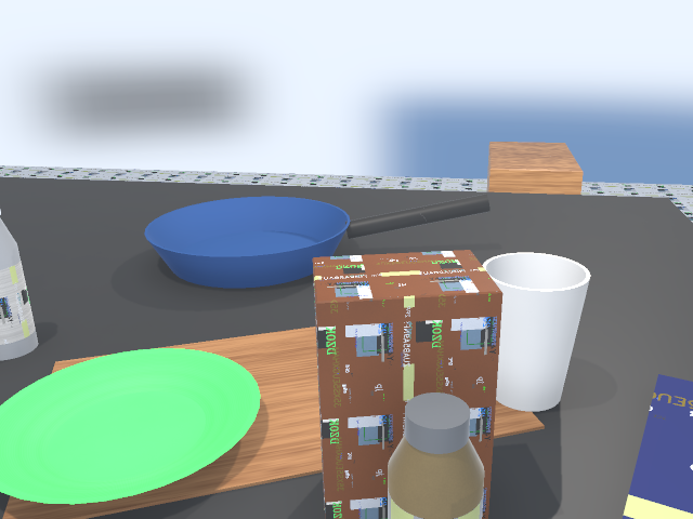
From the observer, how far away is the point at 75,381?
50.8cm

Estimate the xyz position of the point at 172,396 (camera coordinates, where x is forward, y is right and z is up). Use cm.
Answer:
(50.3, -13.1, -10.4)

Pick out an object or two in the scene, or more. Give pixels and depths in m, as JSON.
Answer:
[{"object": "box", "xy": [395, 358], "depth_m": 0.321}, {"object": "plate", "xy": [116, 426], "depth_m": 0.468}, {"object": "bottle", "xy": [435, 463], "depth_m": 0.290}]

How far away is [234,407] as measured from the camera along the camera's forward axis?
470 mm

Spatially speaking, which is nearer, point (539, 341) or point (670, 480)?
point (670, 480)

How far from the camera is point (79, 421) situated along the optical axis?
1.562ft

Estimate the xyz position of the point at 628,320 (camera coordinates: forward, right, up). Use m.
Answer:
(0.614, 0.270, -0.059)

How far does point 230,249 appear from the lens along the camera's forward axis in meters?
0.823

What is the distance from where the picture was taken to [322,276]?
13.28 inches

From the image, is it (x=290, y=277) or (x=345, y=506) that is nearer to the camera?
(x=345, y=506)

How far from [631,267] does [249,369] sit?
18.19 inches

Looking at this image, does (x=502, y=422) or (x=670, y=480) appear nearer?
(x=670, y=480)

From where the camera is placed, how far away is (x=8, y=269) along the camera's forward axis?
0.560 meters

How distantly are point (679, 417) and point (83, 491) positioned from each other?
0.388m

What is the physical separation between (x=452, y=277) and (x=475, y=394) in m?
0.061

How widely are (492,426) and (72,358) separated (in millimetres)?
393

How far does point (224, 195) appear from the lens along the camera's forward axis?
1.090 meters

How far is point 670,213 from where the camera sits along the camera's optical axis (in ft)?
3.077
